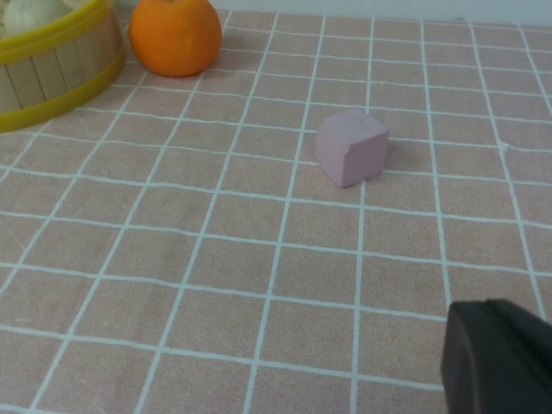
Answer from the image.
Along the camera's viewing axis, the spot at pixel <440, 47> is twenty inches out.
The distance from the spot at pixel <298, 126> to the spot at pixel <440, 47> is seven inches.
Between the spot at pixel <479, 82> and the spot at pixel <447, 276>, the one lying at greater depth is the spot at pixel <479, 82>.
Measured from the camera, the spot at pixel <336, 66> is nineteen inches away.
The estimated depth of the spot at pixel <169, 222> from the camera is thirteen inches.
